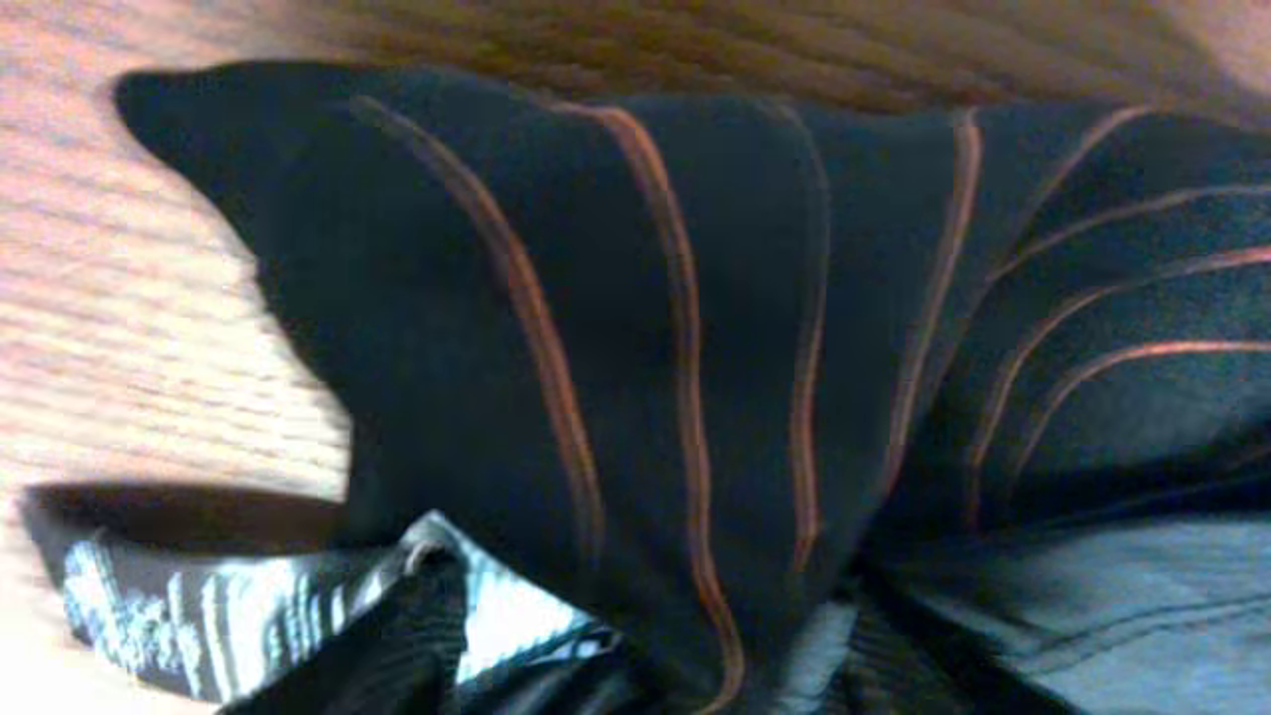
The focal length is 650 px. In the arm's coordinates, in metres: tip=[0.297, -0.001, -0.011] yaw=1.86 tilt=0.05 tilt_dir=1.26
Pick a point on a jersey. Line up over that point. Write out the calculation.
Jersey: at (694, 298)
Spot straight below the gripper: (634, 587)
Gap right in the picture ≈ 0.006 m
Gap up in the picture ≈ 0.048 m
Picture right, in the arm's axes = (cos(yaw), sin(yaw)) = (cos(1.86), sin(1.86)) = (-0.285, 0.958)
Picture up, in the arm's axes = (-sin(yaw), cos(yaw)) = (-0.958, -0.285)
Move = gap right × picture right + gap up × picture up = 0.006 × (-0.285, 0.958) + 0.048 × (-0.958, -0.285) = (-0.048, -0.008) m
New position = tip + move = (0.297, -0.001) + (-0.048, -0.008) = (0.249, -0.009) m
Length of the move = √((-0.048)² + (-0.008)²) = 0.049 m
Lined up before the move (within 0.02 m)? 0.049 ≥ 0.02, so no
